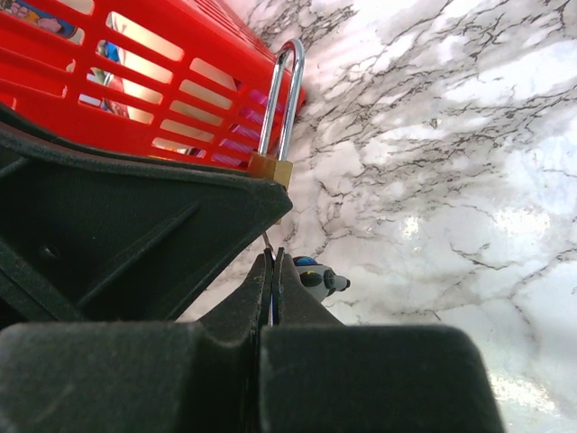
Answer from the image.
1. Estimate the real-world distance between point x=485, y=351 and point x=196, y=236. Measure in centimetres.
~16.2 cm
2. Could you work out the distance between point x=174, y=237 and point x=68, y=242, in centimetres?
~3.1 cm
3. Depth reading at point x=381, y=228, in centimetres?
~23.6 cm
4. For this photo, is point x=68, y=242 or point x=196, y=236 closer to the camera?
point x=68, y=242
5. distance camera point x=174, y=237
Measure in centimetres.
~11.9 cm
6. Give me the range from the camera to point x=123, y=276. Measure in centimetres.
~11.2 cm
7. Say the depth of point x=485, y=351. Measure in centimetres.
~18.5 cm
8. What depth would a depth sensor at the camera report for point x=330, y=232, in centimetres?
~26.5 cm
